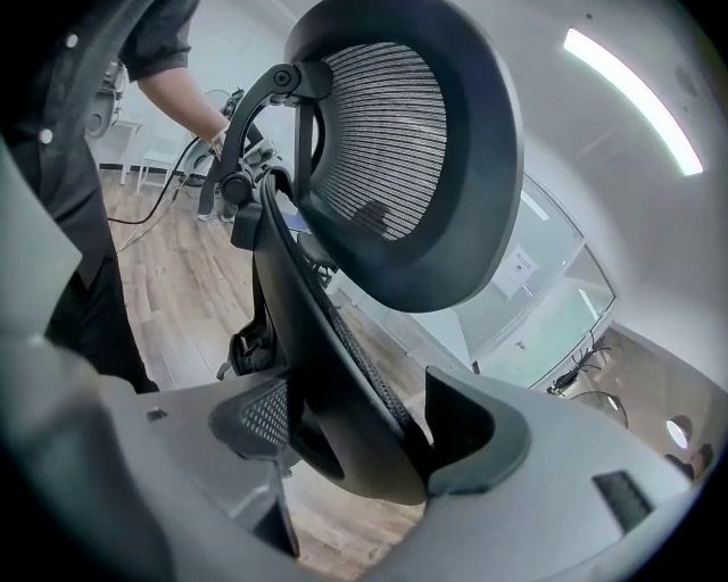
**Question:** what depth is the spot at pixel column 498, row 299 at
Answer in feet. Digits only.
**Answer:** 4.9

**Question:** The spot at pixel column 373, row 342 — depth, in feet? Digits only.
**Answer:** 5.8

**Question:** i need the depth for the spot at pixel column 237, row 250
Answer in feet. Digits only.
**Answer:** 4.6

